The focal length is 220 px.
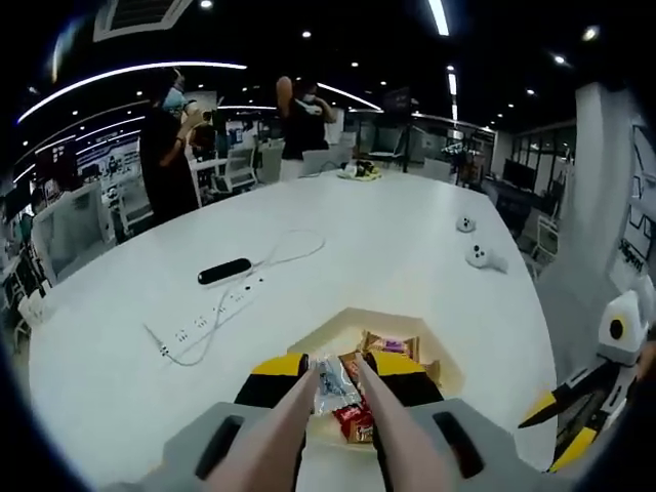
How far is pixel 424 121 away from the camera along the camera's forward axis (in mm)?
4371

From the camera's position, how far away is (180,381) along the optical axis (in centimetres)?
19.5

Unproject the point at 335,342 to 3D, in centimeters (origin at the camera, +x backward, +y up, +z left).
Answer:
(-27.9, -12.4, -0.3)

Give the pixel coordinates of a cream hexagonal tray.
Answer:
[330,326]

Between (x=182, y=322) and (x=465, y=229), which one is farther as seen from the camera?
(x=465, y=229)

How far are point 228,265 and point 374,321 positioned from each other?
1.009ft

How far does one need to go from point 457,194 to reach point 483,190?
2.25 metres

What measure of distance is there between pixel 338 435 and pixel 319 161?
151.8 centimetres

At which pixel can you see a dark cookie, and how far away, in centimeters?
[330, 377], 20.9 centimeters

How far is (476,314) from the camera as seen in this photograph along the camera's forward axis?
33.0cm

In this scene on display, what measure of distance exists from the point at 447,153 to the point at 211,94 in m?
5.93

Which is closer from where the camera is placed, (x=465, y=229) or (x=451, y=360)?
(x=451, y=360)

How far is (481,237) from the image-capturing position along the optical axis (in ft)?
2.06

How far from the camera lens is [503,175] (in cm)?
253.8

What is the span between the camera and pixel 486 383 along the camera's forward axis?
0.20 m

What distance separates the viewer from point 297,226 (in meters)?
0.63

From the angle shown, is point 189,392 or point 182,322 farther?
point 182,322

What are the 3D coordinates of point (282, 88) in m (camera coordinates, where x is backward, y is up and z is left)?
(-1.204, 1.170, 0.365)

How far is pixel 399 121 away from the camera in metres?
1.67
